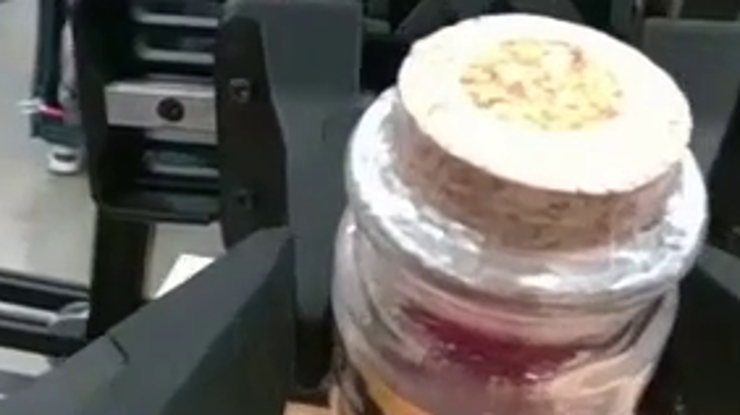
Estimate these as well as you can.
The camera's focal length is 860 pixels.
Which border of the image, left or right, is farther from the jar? Left
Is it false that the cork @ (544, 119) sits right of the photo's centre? No
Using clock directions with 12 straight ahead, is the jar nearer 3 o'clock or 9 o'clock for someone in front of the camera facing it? 9 o'clock
